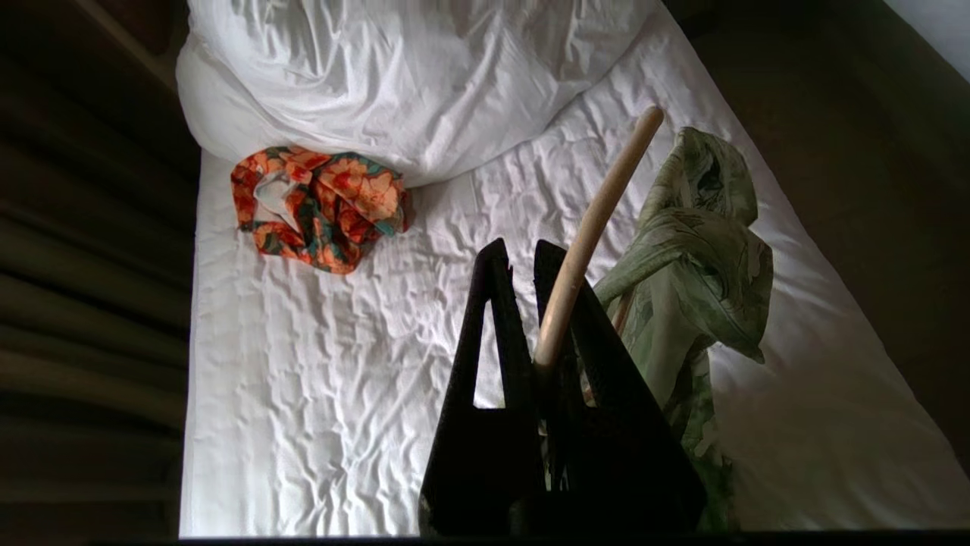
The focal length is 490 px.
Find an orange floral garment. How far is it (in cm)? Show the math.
Position in the image: (345, 196)
Endpoints: (311, 265), (324, 154)
Span in the image = √((324 - 311)² + (265 - 154)²) = 112 px
Actual span ≈ 22.3 cm
Distance = focal length · actual span / span in the image = 490 · 22.3 / 112 = 97.6 cm
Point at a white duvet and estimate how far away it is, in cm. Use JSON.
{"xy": [324, 347], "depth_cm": 92.3}
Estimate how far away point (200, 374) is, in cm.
98.3
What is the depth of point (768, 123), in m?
1.463
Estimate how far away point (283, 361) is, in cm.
93.8
